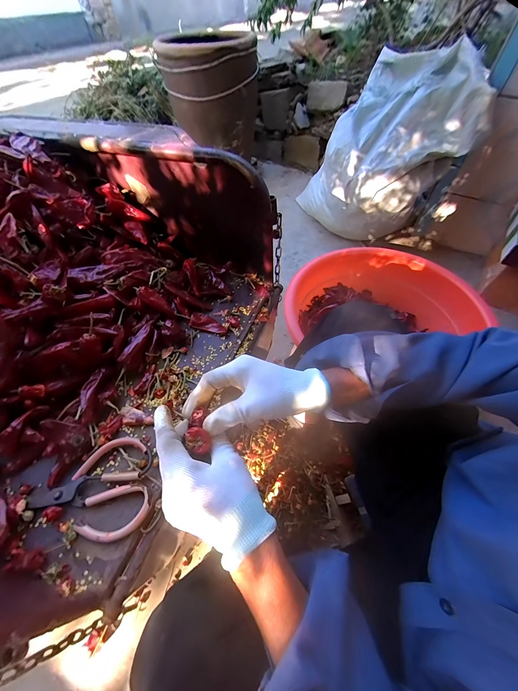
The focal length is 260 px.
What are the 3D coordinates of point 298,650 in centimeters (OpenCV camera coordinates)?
(2.9, 22.3, 18.9)

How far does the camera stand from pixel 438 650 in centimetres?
23.2

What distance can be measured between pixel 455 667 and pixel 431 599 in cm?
4.8

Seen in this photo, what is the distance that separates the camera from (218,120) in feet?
4.282

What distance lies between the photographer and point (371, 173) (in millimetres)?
942

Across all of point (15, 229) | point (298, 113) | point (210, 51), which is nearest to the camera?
point (15, 229)

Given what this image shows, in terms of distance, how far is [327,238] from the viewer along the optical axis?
4.327ft

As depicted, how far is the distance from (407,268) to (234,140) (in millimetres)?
1200

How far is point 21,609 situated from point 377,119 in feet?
4.547

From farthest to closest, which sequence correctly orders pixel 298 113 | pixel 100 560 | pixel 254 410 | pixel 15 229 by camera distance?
1. pixel 298 113
2. pixel 15 229
3. pixel 100 560
4. pixel 254 410

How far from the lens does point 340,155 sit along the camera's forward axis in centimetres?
98.9

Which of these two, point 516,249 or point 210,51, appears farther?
point 210,51

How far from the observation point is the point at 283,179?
1665mm

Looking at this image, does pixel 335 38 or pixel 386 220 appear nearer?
pixel 386 220

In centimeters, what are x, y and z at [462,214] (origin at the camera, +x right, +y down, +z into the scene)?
(87.8, -56.4, 111.0)

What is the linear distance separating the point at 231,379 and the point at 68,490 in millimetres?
260

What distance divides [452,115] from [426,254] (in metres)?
0.550

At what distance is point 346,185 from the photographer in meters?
1.011

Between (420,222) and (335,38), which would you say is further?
(335,38)

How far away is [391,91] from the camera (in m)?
0.892

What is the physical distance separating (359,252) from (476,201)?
2.057 feet

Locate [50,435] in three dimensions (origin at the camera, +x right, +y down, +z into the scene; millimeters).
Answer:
(-278, 120, 343)

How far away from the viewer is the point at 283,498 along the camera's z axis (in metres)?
0.645
